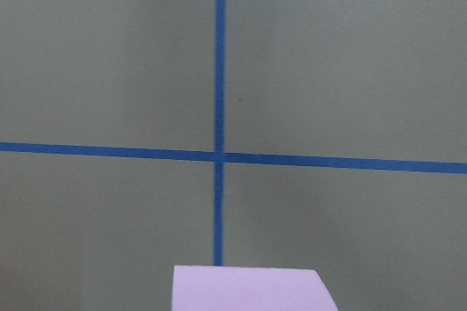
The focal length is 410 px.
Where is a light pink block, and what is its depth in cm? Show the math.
Pixel: (287, 310)
Opposite edges: (173, 303), (334, 303)
Apparent span = 334 - 173 = 161 px
True span ≈ 5.9 cm
Distance from the camera = focal length * true span / apparent span = 410 * 5.9 / 161 = 15.0 cm
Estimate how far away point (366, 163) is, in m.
0.403
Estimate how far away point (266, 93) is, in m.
0.415
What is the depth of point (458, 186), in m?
0.390
